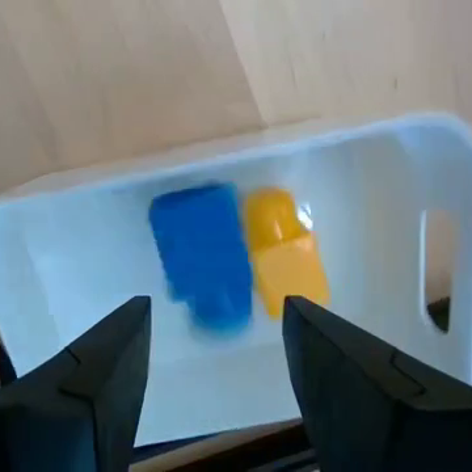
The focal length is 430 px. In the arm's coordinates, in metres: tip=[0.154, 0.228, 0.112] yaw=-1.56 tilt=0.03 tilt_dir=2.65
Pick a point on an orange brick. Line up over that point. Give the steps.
Orange brick: pixel (287, 249)
Spot straight below the gripper: (205, 217)
Gap right in the image ≈ 0.041 m
Gap up in the image ≈ -0.023 m
Image right, in the arm's axes = (cos(yaw), sin(yaw)) = (cos(-1.56), sin(-1.56)) = (0.011, -1.000)
Image up, in the arm's axes = (-sin(yaw), cos(yaw)) = (1.000, 0.011)
Move = gap right × image right + gap up × image up = 0.041 × (0.011, -1.000) + (-0.023) × (1.000, 0.011) = (-0.023, -0.041) m
New position = tip + move = (0.154, 0.228) + (-0.023, -0.041) = (0.131, 0.187) m
Distance to move = √((-0.023)² + (-0.041)²) = 0.047 m
Lined up already (within 0.02 m)? 0.047 ≥ 0.02, so no
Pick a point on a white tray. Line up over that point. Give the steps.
White tray: pixel (437, 156)
Spot straight below the gripper: (205, 217)
Gap right in the image ≈ 0.084 m
Gap up in the image ≈ 0.028 m
Image right, in the arm's axes = (cos(yaw), sin(yaw)) = (cos(-1.56), sin(-1.56)) = (0.011, -1.000)
Image up, in the arm's axes = (-sin(yaw), cos(yaw)) = (1.000, 0.011)
Move = gap right × image right + gap up × image up = 0.084 × (0.011, -1.000) + 0.028 × (1.000, 0.011) = (0.029, -0.084) m
New position = tip + move = (0.154, 0.228) + (0.029, -0.084) = (0.183, 0.144) m
Distance to move = √(0.029² + (-0.084)²) = 0.089 m
Lined up already (within 0.02 m)? 0.089 ≥ 0.02, so no
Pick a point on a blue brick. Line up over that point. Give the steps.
Blue brick: pixel (201, 256)
Spot straight below the gripper: (205, 217)
Gap right in the image ≈ -0.001 m
Gap up in the image ≈ -0.017 m
Image right, in the arm's axes = (cos(yaw), sin(yaw)) = (cos(-1.56), sin(-1.56)) = (0.011, -1.000)
Image up, in the arm's axes = (-sin(yaw), cos(yaw)) = (1.000, 0.011)
Move = gap right × image right + gap up × image up = -0.001 × (0.011, -1.000) + (-0.017) × (1.000, 0.011) = (-0.017, 0.001) m
New position = tip + move = (0.154, 0.228) + (-0.017, 0.001) = (0.137, 0.229) m
Distance to move = √((-0.017)² + 0.001²) = 0.017 m
Lined up already (within 0.02 m)? 0.017 < 0.02, so yes
